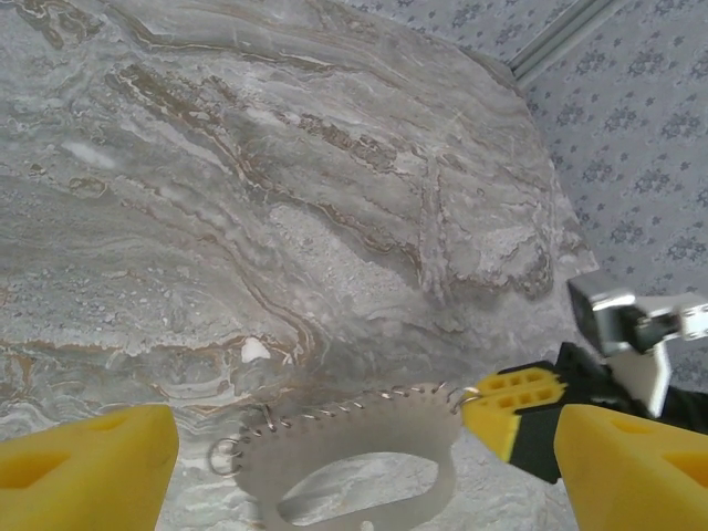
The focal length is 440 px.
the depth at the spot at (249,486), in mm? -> 280 mm
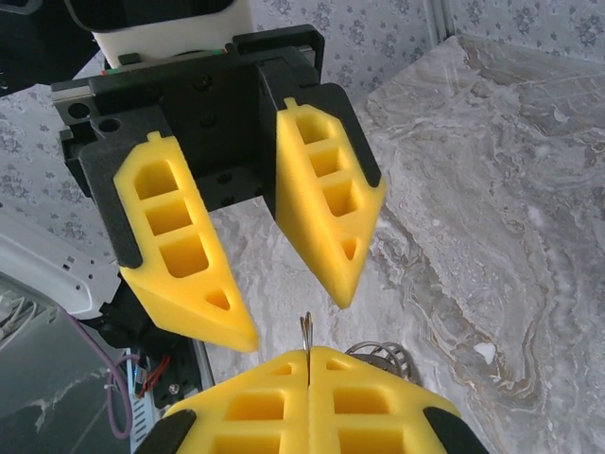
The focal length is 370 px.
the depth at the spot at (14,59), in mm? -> 173 mm
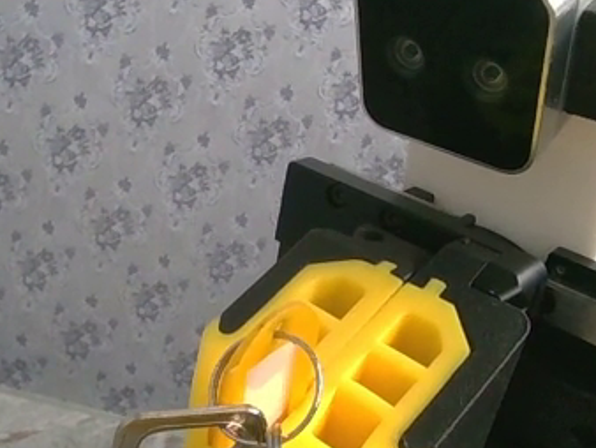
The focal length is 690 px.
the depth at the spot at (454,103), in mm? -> 145 mm
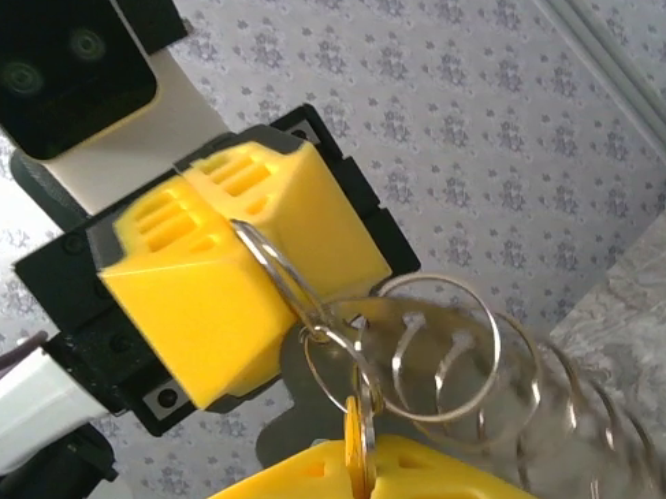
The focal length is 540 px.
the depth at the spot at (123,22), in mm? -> 145 mm
